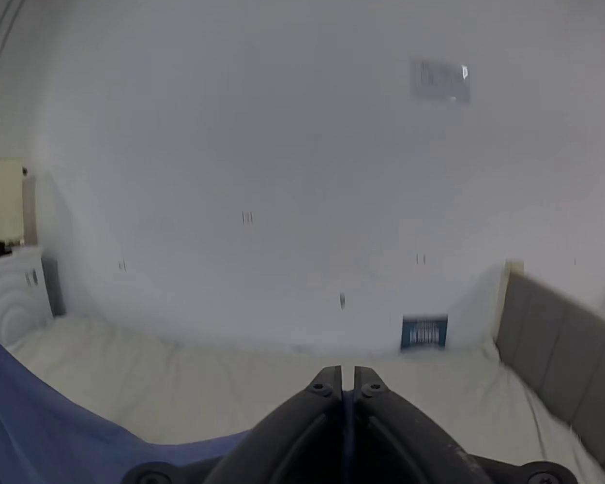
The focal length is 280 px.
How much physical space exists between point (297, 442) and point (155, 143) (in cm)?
119.6

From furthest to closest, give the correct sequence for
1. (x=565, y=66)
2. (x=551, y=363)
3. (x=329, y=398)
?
1. (x=565, y=66)
2. (x=551, y=363)
3. (x=329, y=398)

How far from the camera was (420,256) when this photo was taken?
0.89 m

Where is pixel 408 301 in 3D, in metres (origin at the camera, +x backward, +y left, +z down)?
(-0.911, -0.372, 0.213)

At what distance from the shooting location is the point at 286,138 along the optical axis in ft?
2.97

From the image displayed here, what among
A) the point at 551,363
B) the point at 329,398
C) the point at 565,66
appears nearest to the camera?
the point at 329,398

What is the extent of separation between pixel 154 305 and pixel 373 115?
1.15m

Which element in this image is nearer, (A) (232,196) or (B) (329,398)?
(B) (329,398)

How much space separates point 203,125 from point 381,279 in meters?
0.86

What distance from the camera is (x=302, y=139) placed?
2.945 ft

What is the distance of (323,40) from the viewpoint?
830 millimetres

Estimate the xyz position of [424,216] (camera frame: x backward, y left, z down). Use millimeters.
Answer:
(-865, -411, -89)

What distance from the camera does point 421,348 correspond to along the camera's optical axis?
906mm

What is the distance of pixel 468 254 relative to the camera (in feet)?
2.80

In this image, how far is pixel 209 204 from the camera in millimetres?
983

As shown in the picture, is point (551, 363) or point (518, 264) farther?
point (518, 264)

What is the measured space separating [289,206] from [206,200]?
318 millimetres

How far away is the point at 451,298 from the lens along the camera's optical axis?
2.895ft

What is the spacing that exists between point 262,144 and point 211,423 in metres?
0.86

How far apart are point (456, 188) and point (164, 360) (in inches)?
46.16

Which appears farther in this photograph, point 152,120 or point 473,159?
point 152,120

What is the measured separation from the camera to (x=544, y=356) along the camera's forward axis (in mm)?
482

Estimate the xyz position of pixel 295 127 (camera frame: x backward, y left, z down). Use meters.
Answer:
(-0.896, 0.032, -0.390)
